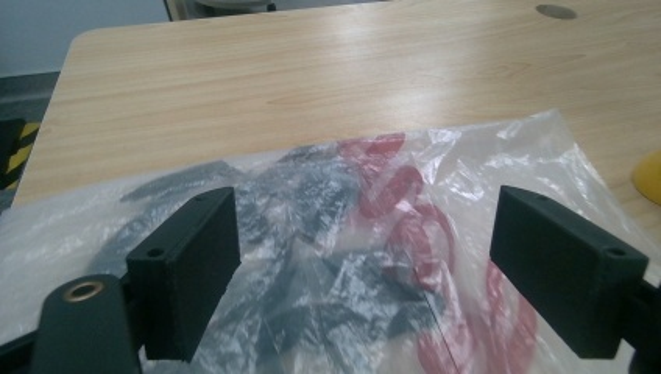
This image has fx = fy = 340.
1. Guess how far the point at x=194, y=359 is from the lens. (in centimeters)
14
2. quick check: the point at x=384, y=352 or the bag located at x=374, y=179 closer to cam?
point at x=384, y=352
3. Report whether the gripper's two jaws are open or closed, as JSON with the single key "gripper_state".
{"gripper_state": "open"}
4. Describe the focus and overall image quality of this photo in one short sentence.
The photo is somewhat soft and grainy, with slightly blurry detail.
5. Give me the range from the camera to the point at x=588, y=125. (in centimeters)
26
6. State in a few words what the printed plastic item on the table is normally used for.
Carrying or holding items
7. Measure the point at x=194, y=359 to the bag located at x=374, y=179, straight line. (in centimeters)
13
